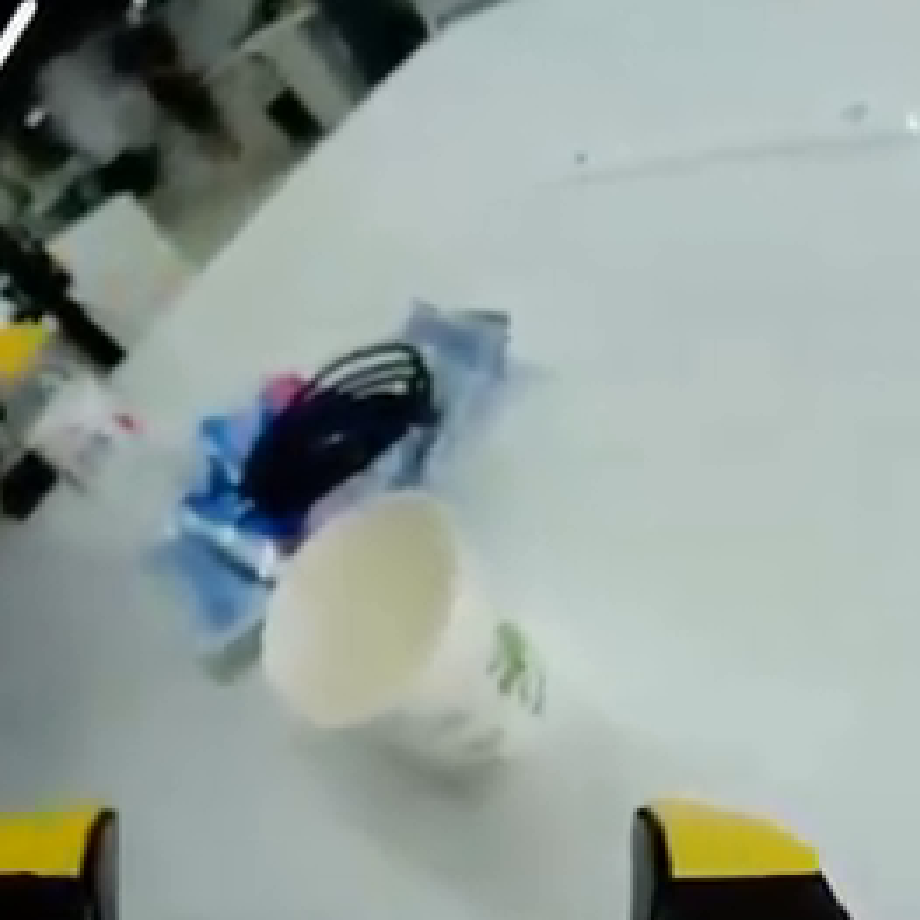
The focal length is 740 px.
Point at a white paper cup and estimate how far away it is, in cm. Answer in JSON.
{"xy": [390, 645], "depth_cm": 21.0}
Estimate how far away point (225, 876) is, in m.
0.26
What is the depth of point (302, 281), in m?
0.61
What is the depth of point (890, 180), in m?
0.27
